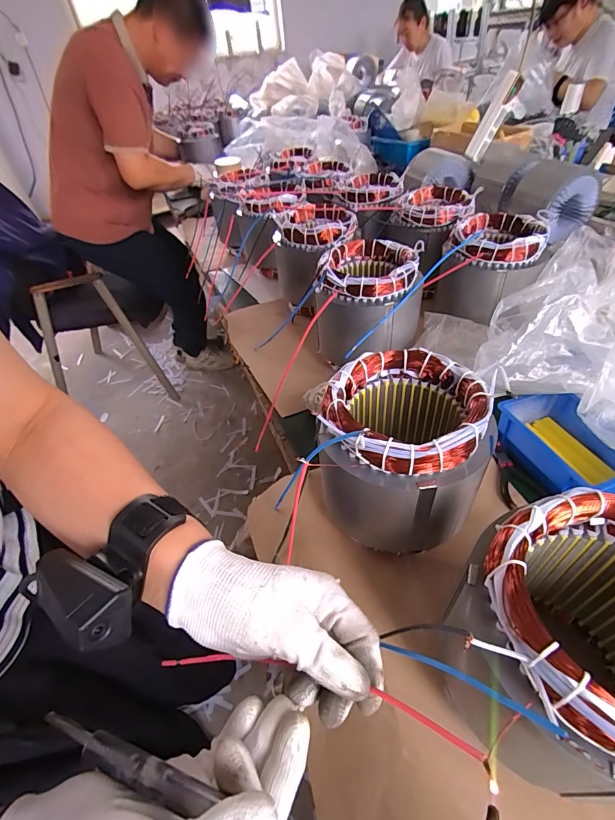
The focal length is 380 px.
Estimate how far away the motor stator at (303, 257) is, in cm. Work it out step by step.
Endpoints: (354, 213), (288, 305)
Real size: about 21.4 cm
Apparent size = sqrt((354 - 288)^2 + (305 - 213)^2) = 113 px
Depth = focal length * real size / apparent size = 380 * 21.4 / 113 = 72.0 cm
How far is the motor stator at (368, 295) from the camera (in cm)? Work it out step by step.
Endpoints: (356, 238), (356, 357)
Real size: about 18.1 cm
Apparent size = 357 - 238 = 119 px
Depth = focal length * real size / apparent size = 380 * 18.1 / 119 = 57.8 cm
